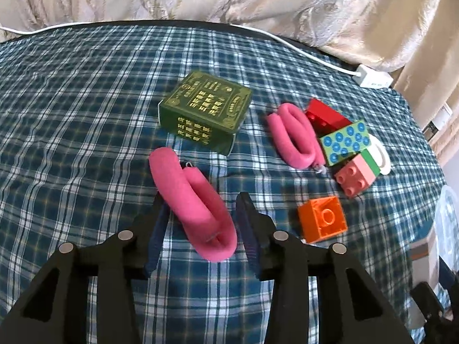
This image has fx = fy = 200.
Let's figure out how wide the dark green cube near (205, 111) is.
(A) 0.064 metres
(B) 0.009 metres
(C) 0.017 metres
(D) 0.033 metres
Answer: A
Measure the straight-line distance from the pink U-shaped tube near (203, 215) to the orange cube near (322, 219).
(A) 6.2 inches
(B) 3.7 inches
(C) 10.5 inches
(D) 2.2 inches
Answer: B
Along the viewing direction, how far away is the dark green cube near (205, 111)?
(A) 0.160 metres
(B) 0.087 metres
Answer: A
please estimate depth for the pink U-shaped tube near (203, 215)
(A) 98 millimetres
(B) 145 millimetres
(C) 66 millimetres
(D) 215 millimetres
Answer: A
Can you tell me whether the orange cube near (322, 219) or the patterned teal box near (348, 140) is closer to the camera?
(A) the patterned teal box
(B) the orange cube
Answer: B
